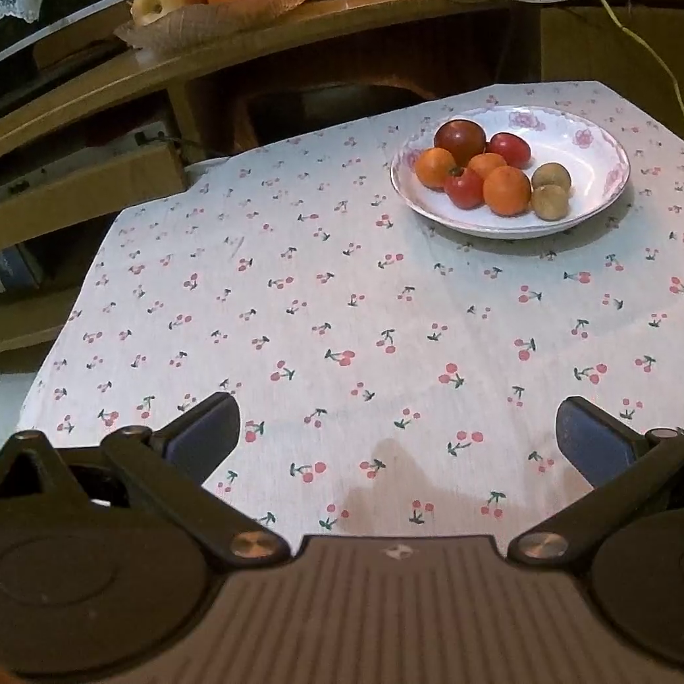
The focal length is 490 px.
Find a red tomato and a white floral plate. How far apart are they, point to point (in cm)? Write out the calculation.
Red tomato: pixel (505, 144), depth ~ 37.3 cm
White floral plate: pixel (556, 135), depth ~ 39.4 cm
Gap across the image ~ 5.4 cm
Depth gap = 39.4 - 37.3 = 2.1 cm
Total distance = sqrt(gap across the image**2 + depth gap**2) = sqrt(5.4**2 + 2.1**2) = 5.8 cm
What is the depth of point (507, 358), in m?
0.26
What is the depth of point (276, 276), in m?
0.35
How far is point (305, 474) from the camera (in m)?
0.23
